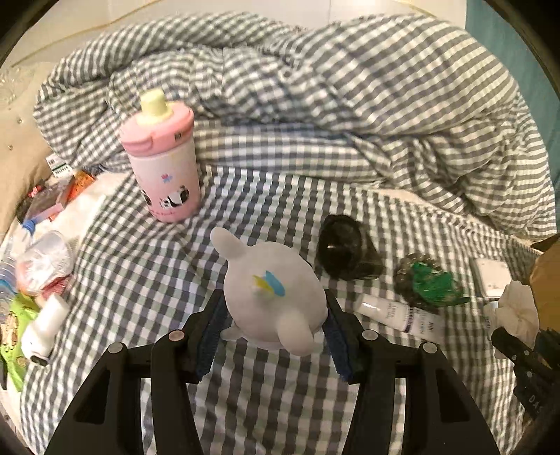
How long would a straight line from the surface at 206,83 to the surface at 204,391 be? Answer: Roughly 344 millimeters in a straight line.
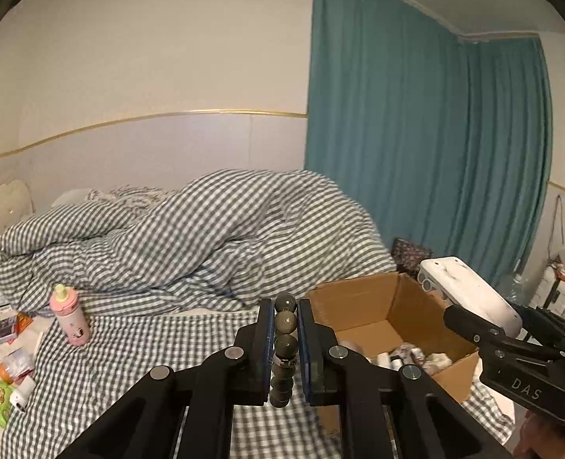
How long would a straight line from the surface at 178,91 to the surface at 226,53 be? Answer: Roughly 346 millimeters in a straight line.
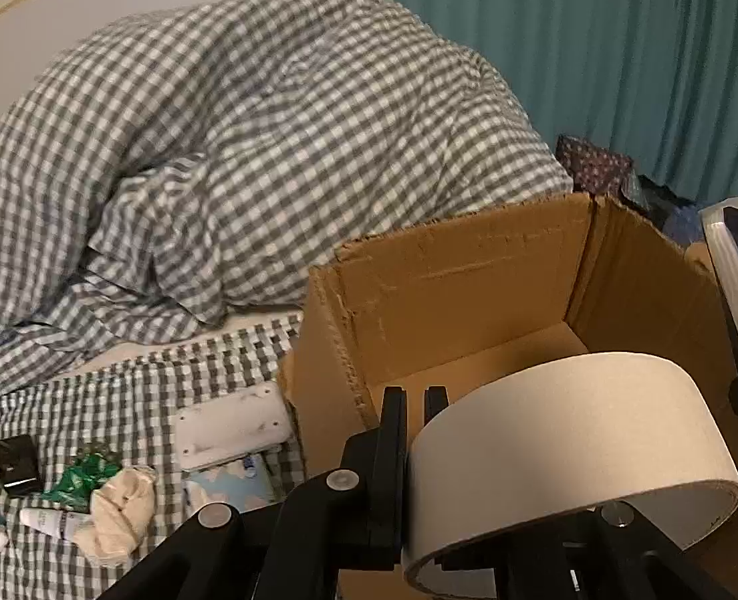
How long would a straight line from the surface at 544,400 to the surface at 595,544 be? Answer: Roughly 31 millimeters in a straight line.
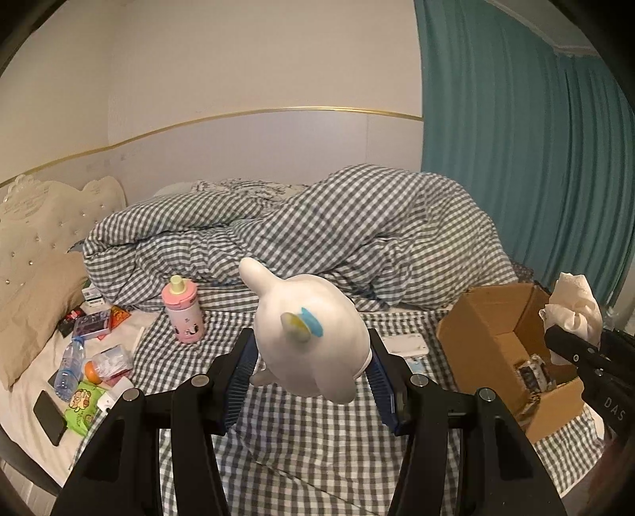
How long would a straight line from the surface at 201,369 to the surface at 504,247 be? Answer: Roughly 2223 millimeters in a straight line.
